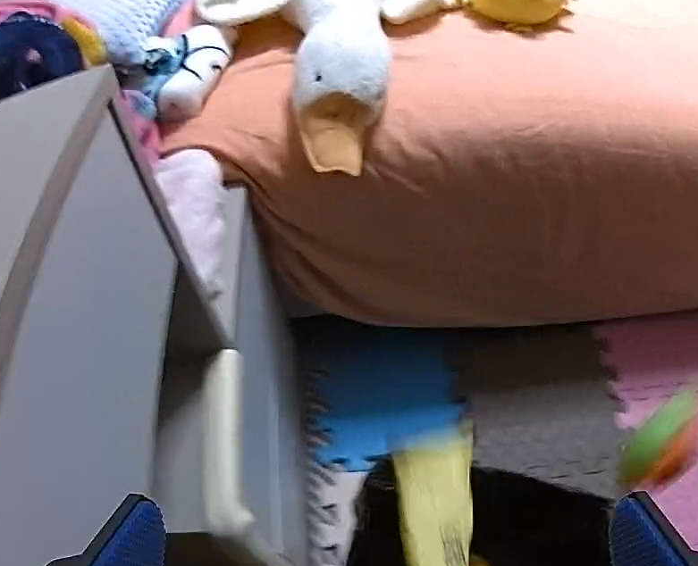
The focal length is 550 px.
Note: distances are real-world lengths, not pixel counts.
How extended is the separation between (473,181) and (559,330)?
16.70 inches

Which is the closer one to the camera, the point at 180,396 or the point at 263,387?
the point at 180,396

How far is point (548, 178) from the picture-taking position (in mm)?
733

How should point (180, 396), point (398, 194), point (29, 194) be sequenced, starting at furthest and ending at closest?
point (398, 194)
point (180, 396)
point (29, 194)

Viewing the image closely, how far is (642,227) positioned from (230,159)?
635 mm

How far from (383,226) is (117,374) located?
1.746ft

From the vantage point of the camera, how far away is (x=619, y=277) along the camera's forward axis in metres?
0.884

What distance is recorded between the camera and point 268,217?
760mm

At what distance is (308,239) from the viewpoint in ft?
2.593

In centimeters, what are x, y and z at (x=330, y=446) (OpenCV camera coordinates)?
(-3.4, 27.9, 91.7)

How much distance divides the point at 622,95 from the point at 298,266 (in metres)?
0.566

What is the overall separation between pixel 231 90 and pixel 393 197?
0.302 meters

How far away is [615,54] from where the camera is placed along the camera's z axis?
825mm

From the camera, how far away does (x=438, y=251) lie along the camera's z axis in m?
0.820

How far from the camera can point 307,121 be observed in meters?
0.677

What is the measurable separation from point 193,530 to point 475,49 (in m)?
0.803

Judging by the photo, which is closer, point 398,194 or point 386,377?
point 398,194

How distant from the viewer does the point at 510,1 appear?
2.855 feet

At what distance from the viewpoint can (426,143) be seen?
0.724m

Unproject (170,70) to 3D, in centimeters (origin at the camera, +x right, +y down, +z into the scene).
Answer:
(-26.4, -31.8, 74.5)

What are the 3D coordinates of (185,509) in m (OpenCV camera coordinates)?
(-0.149, 0.196, 0.446)

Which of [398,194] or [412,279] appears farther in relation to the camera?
[412,279]

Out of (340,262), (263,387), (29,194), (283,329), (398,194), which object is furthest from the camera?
(283,329)
